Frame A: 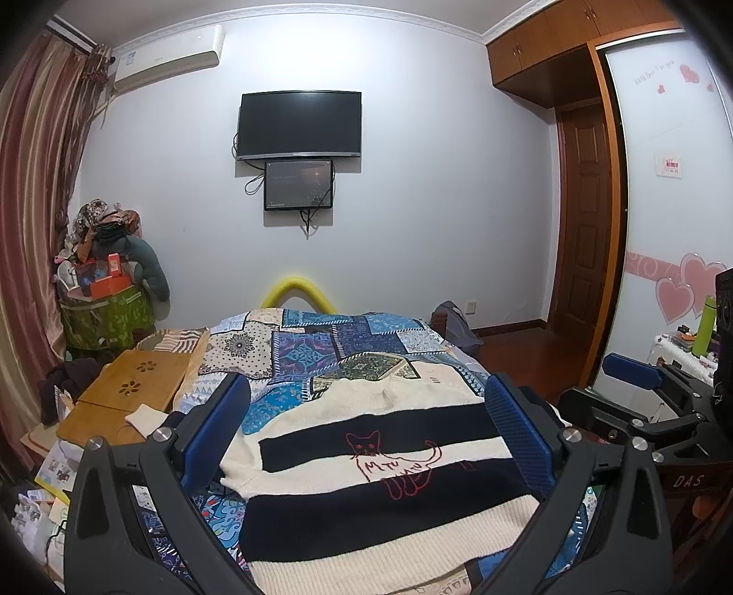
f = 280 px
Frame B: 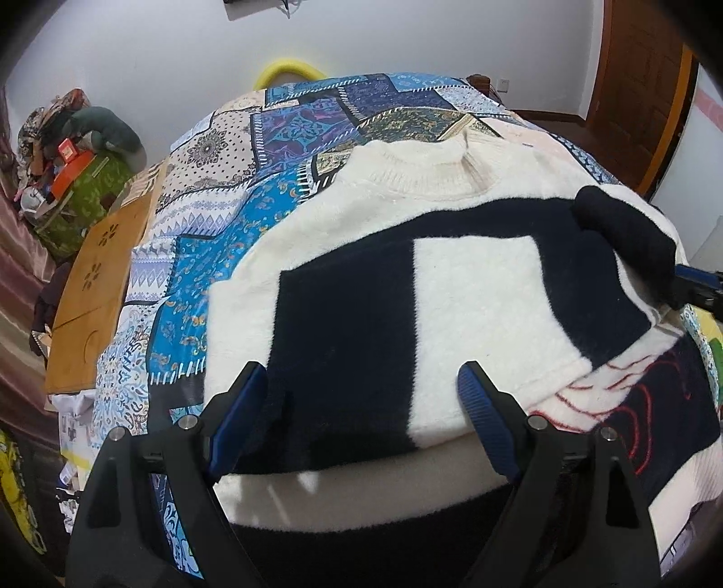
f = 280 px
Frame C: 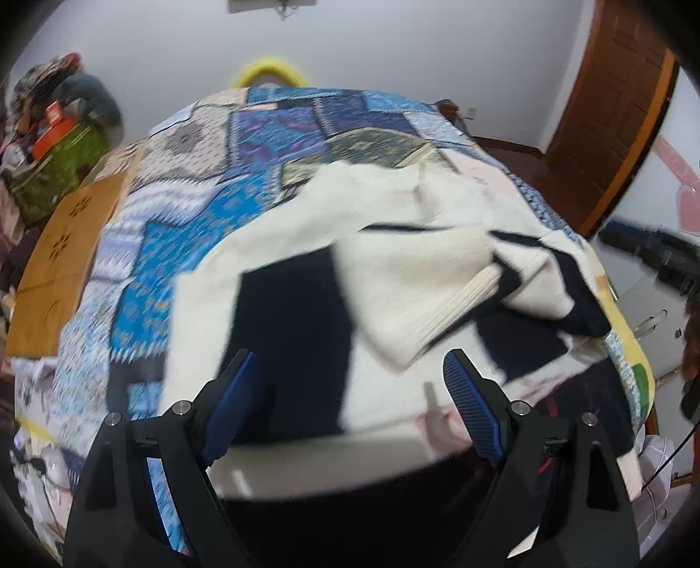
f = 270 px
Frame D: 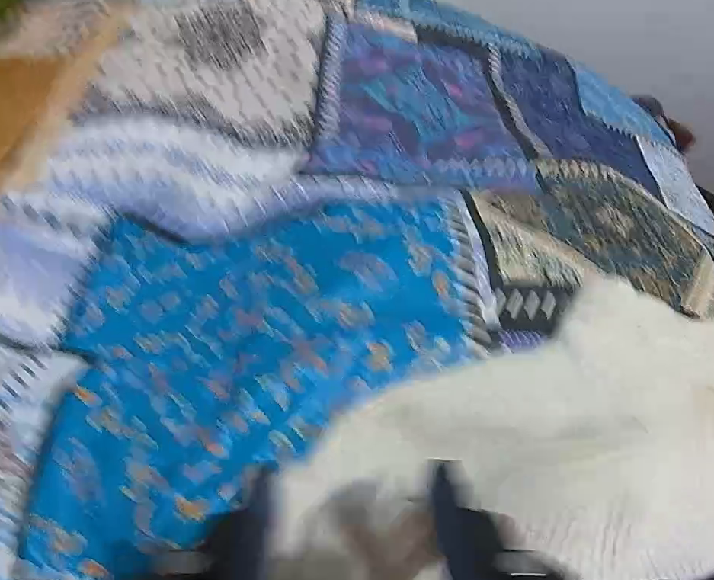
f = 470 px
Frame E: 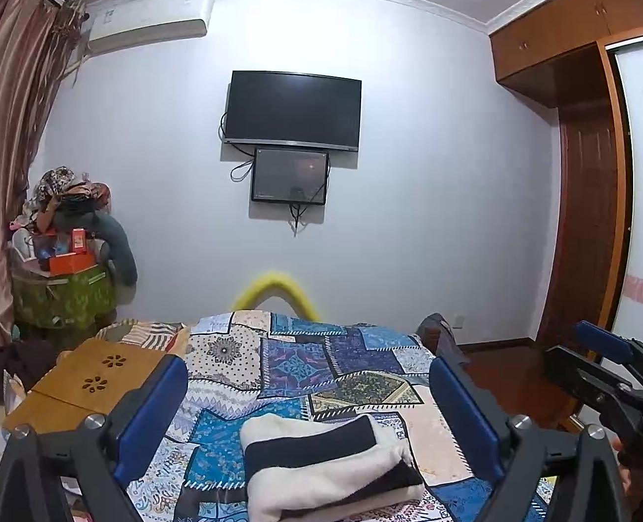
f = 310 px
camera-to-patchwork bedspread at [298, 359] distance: 84 centimetres
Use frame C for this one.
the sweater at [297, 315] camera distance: 19 centimetres
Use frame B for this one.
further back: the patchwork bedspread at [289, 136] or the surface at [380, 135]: the patchwork bedspread at [289, 136]
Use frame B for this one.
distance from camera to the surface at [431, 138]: 28 centimetres
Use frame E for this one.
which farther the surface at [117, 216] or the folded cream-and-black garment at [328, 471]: the surface at [117, 216]
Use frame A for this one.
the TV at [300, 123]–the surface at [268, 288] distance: 103 centimetres
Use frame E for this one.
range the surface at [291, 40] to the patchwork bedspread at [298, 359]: 176 centimetres
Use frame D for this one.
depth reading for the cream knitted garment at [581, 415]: 19 centimetres
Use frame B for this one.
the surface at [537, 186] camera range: 21 centimetres
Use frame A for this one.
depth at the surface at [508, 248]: 203 centimetres
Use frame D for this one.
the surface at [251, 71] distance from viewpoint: 42 centimetres
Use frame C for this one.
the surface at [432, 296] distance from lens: 18 centimetres
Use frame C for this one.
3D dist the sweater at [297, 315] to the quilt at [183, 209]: 35 centimetres
